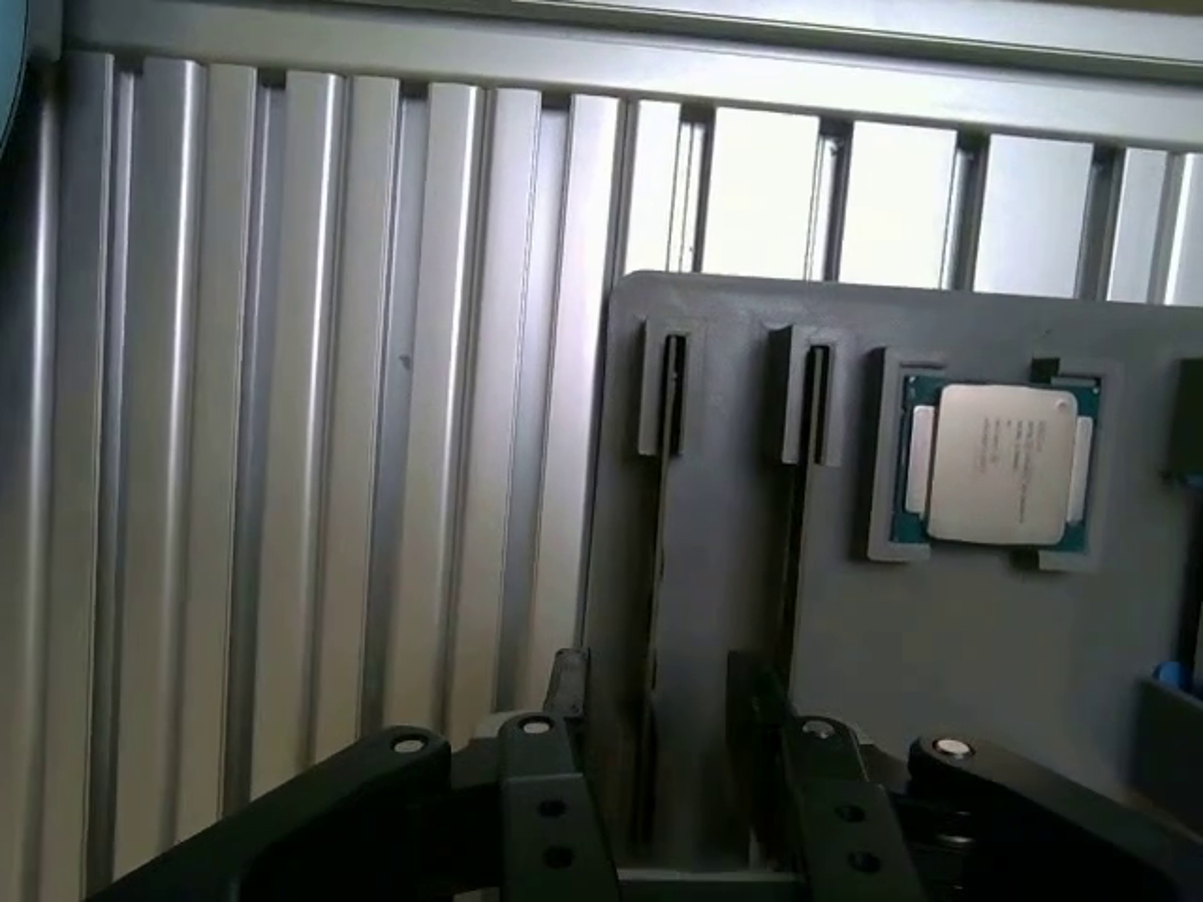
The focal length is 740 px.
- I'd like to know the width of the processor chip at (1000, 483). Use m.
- 0.039 m
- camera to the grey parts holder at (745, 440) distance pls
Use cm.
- 20.7 cm
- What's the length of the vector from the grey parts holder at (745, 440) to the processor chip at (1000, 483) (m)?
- 0.068 m
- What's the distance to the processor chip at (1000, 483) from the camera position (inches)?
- 7.7 in
